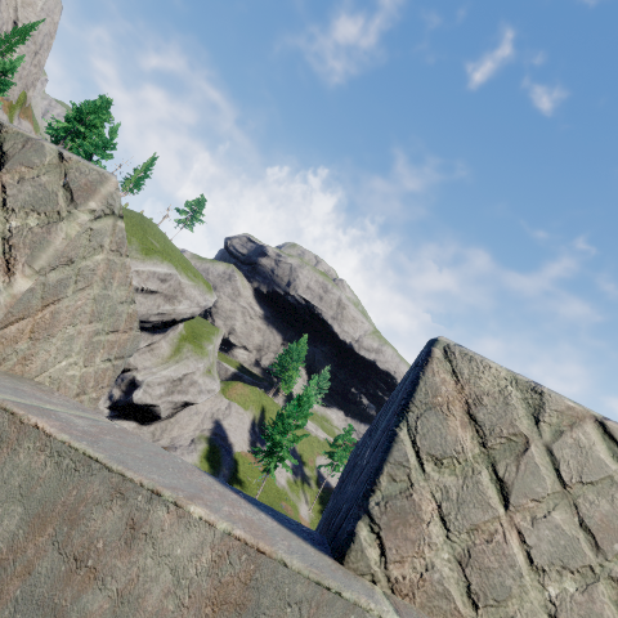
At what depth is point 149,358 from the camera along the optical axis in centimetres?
4673

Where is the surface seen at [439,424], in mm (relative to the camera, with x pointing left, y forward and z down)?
(-537, 1632, 469)

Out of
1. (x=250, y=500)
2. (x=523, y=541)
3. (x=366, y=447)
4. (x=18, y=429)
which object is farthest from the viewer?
(x=366, y=447)

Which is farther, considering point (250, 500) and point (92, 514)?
point (250, 500)

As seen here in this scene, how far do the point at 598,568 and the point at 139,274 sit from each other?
3928 cm

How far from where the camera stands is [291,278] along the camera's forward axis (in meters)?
77.2

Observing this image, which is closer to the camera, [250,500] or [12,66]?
[250,500]

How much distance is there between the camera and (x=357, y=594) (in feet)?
3.90

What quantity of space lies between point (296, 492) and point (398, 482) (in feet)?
215

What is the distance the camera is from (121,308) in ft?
8.40

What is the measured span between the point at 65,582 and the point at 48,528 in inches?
5.7

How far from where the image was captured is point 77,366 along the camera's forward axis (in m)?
2.44

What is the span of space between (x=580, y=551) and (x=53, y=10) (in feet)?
300

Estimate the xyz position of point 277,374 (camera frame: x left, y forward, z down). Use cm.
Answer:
(504, 7107, 1114)

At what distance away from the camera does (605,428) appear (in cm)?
163

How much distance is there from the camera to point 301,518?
57509 mm

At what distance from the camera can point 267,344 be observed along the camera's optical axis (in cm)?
7972

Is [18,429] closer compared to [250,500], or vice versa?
[18,429]

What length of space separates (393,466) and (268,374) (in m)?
78.0

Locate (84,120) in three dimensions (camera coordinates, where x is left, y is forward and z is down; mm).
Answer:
(24581, 48127, -20873)

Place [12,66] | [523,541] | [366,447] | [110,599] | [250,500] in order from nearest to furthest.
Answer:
[110,599] < [523,541] < [250,500] < [366,447] < [12,66]

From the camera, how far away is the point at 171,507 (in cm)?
120

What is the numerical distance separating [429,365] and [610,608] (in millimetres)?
1079
